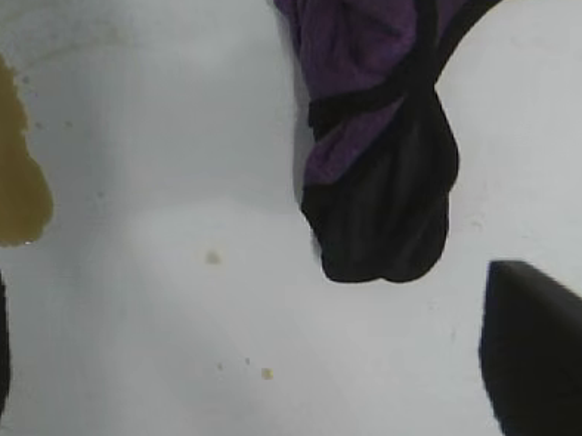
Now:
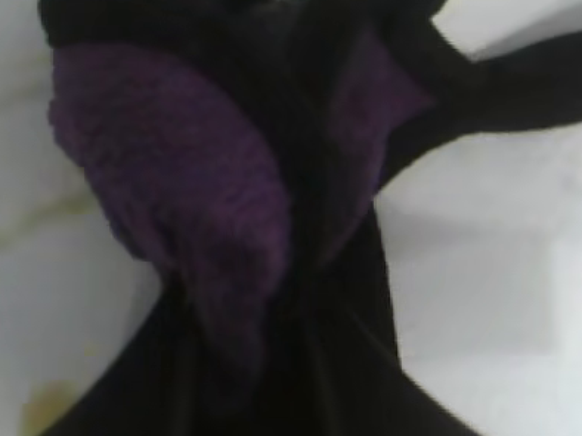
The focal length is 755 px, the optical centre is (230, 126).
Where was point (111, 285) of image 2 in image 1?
out of view
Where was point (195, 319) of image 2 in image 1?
on the gripper
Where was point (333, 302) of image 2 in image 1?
on the gripper
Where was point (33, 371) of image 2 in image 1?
out of view
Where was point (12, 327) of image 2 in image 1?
out of view
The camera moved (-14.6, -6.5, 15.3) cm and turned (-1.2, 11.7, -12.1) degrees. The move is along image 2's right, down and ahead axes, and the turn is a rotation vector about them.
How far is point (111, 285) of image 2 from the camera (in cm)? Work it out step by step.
Same point in image 1: out of view, so can't triangulate
Estimated depth ~ 14.2 cm
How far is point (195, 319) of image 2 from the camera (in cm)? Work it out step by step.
Same point in image 1: it moves with the camera, so can't triangulate
Estimated depth ~ 9.7 cm
